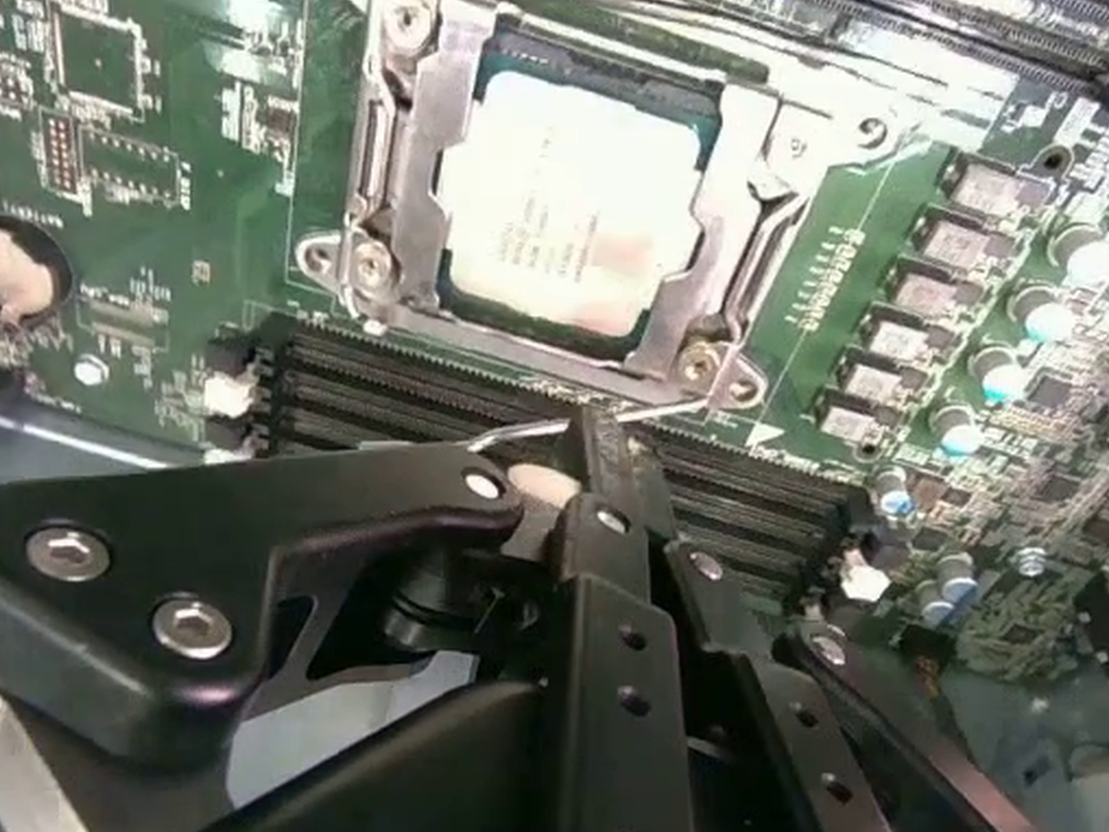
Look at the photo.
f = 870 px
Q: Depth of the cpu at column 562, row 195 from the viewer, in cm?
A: Approximately 16.0cm
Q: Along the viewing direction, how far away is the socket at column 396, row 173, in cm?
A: Approximately 16.3cm
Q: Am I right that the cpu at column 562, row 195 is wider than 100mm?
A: No
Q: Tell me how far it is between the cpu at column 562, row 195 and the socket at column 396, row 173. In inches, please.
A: Approximately 1.3in
